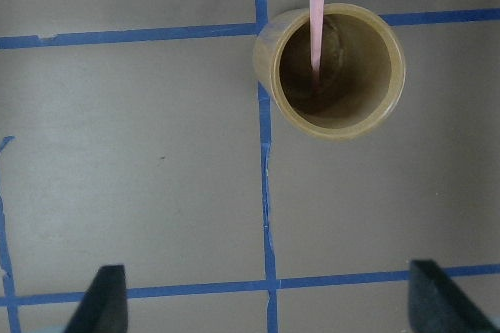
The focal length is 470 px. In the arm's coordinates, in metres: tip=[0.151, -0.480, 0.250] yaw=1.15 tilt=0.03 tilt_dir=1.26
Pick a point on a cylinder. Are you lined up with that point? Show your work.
Cylinder: pixel (333, 70)
Spot straight below the gripper: (237, 138)
Error right in the image ≈ 0.081 m
Error up in the image ≈ 0.058 m
Image right, in the arm's axes = (cos(yaw), sin(yaw)) = (cos(1.15), sin(1.15)) = (0.408, 0.913)
Image up, in the arm's axes = (-sin(yaw), cos(yaw)) = (-0.913, 0.408)
Move = error right · image right + error up · image up = 0.081 · (0.408, 0.913) + 0.058 · (-0.913, 0.408) = (-0.020, 0.098) m
New position = tip + move = (0.151, -0.480) + (-0.020, 0.098) = (0.131, -0.382) m
Distance to move = √((-0.020)² + 0.098²) = 0.100 m
Lined up (within 0.02 m)? 0.100 ≥ 0.02, so no
